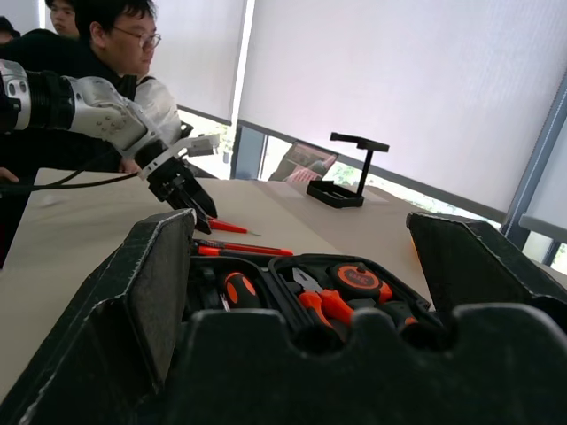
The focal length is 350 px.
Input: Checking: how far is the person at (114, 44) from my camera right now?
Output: About 883 mm
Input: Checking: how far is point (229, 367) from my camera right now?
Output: About 44 mm
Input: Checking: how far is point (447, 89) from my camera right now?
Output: About 938 mm
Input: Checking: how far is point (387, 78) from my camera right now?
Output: About 1085 mm
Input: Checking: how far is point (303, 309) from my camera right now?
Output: About 294 mm
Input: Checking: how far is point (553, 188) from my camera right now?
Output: About 789 mm
